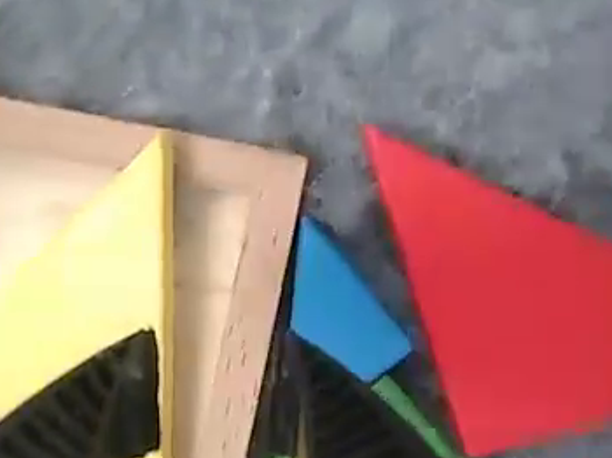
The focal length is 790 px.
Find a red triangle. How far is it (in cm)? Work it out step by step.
Position in the image: (558, 333)
Endpoints: (468, 452), (578, 227)
Size in the image = √((578 - 468)² + (452 - 227)²) = 250 px
True size ≈ 4.8 cm
Depth = focal length · true size / size in the image = 790 · 4.8 / 250 = 15.2 cm
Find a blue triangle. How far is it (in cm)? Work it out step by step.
Position in the image: (338, 315)
Endpoints: (295, 262), (380, 374)
Size in the image = √((380 - 295)² + (374 - 262)²) = 141 px
True size ≈ 2.8 cm
Depth = focal length · true size / size in the image = 790 · 2.8 / 141 = 15.7 cm
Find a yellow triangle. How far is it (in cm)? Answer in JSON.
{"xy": [97, 285], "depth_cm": 16.1}
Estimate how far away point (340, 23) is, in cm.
15.7
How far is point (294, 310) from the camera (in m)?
0.160
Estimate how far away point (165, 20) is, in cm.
16.0
